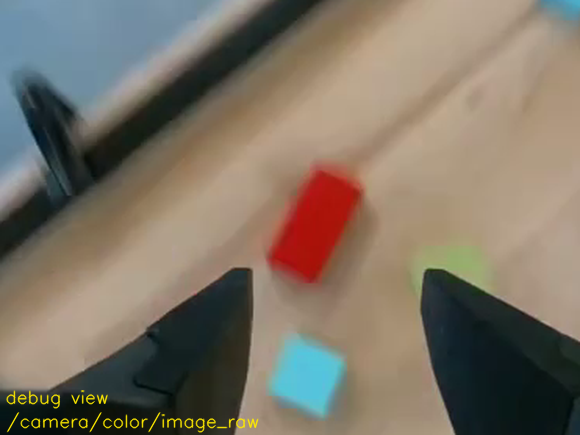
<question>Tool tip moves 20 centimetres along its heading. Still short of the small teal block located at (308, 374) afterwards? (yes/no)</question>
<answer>No.</answer>
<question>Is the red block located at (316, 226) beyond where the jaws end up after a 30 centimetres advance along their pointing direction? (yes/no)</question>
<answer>No.</answer>
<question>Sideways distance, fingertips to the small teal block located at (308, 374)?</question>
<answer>0.7 centimetres left.</answer>
